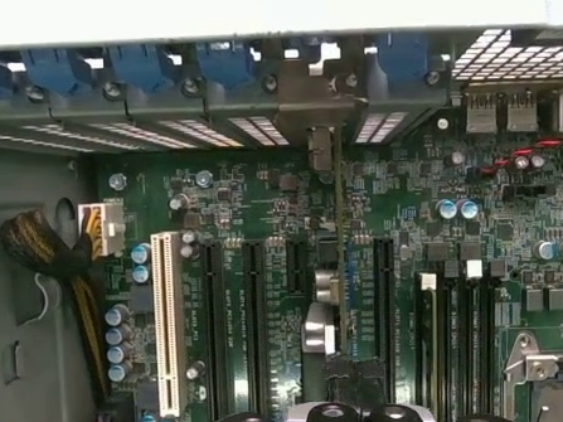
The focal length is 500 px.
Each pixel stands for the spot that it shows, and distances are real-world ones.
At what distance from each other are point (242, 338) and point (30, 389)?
9.0 centimetres

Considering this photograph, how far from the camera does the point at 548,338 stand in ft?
0.743

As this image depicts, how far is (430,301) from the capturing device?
0.209 m

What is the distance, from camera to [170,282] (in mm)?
232

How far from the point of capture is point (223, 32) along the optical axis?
0.086m

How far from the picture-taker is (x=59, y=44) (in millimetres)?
90

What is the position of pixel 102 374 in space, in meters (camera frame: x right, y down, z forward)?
(-0.086, 0.080, 0.245)

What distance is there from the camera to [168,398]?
0.768 ft

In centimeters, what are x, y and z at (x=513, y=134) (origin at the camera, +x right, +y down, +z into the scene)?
(10.8, -3.6, 22.4)

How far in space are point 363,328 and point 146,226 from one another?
0.115m

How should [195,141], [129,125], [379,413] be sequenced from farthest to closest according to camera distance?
[195,141], [129,125], [379,413]

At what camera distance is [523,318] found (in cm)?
22.7

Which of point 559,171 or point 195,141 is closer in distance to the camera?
point 195,141

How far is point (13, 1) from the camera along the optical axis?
0.293 ft

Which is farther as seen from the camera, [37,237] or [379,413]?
[37,237]

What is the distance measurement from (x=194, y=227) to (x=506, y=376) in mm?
166

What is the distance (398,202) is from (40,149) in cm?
15.4

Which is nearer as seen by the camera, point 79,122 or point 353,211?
point 79,122

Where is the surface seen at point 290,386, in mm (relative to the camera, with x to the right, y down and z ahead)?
(4, 85, 240)

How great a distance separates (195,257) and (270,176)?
53 mm

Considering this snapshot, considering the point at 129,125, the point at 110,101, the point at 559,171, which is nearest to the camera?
the point at 110,101

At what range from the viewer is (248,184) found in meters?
0.240

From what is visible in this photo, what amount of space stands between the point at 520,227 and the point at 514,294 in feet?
0.106
